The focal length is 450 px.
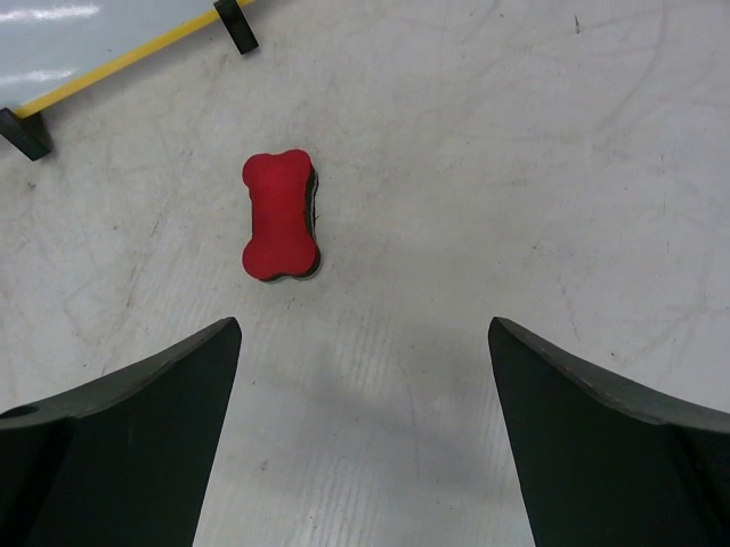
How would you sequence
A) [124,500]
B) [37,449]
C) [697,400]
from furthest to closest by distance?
[697,400], [124,500], [37,449]

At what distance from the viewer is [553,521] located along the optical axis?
0.10m

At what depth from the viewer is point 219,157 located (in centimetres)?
26.7

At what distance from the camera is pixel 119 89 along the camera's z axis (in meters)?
0.29

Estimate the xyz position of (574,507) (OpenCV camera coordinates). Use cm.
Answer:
(4.3, 4.7, 9.0)

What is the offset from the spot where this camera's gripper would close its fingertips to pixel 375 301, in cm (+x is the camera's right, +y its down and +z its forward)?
(0.6, -0.6, 8.8)

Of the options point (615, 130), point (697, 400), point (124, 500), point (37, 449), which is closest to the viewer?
point (37, 449)

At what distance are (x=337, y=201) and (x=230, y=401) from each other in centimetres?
12.3

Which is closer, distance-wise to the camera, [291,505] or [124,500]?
[124,500]

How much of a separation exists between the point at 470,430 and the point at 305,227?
13.1cm

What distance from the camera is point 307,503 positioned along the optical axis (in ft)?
0.72

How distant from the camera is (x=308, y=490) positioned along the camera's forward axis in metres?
0.22

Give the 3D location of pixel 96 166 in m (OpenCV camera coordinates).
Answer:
(-0.168, -0.070, 0.274)

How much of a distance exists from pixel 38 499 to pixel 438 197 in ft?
0.72

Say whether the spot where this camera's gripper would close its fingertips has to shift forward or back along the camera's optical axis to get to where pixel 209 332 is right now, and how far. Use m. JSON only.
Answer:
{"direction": "back", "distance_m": 0.021}

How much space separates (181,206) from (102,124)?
83 millimetres

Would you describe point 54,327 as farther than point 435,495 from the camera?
Yes

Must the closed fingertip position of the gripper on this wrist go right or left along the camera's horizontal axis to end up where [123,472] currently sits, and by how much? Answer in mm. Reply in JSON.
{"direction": "left", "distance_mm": 43}

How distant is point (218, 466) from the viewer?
0.23 m

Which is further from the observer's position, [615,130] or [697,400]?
[615,130]

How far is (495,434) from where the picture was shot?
21.6 cm

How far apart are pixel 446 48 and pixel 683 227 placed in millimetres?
168

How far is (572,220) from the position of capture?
0.24 meters

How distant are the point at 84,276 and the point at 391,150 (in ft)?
0.63

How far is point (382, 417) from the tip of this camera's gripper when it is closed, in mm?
91

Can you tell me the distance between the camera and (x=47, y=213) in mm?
269

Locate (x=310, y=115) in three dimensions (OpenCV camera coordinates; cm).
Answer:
(-3.4, -9.9, 26.8)
